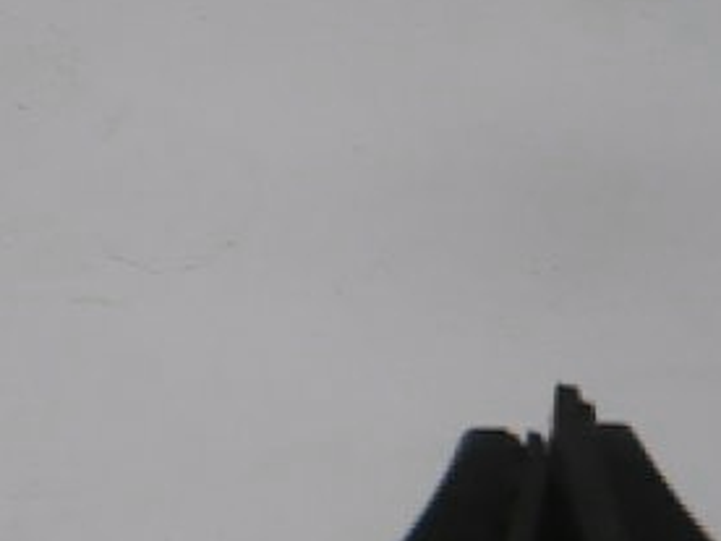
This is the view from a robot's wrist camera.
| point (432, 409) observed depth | 34.9 cm |
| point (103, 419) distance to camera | 35.3 cm |
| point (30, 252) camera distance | 38.3 cm |
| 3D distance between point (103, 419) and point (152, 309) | 3.4 cm |
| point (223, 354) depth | 36.2 cm |
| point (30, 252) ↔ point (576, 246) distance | 15.6 cm |
